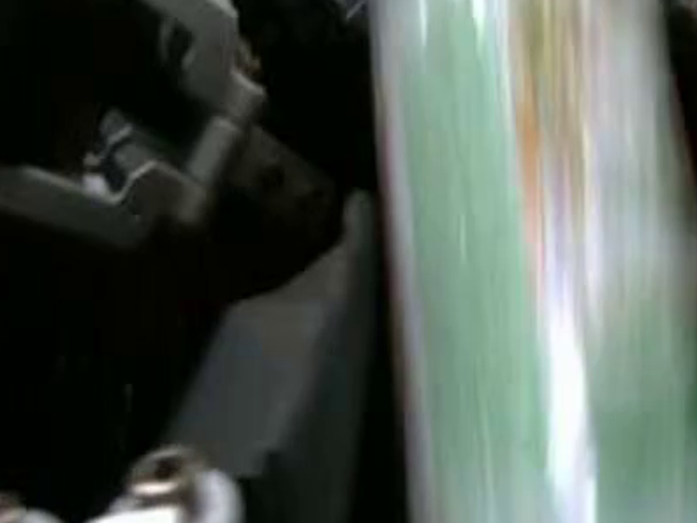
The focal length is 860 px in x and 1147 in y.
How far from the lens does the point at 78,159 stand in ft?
0.529

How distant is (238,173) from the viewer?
17.6cm

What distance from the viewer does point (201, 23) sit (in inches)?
6.19

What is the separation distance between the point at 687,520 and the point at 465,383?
3.1 cm

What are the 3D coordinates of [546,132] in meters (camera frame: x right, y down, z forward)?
(0.026, -0.013, 0.112)

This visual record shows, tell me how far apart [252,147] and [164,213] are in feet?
0.064

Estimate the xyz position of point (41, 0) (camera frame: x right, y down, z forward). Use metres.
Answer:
(-0.046, -0.030, 0.145)

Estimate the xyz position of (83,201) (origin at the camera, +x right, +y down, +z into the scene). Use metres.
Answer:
(-0.045, -0.007, 0.161)

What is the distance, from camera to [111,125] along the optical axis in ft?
0.530

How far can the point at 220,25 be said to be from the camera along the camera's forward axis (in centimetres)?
15.9

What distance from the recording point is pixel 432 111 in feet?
0.397

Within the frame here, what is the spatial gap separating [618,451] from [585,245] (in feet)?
0.066

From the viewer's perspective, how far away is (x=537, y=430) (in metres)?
0.107

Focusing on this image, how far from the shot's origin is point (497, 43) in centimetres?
11.6

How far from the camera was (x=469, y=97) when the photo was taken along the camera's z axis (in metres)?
0.117
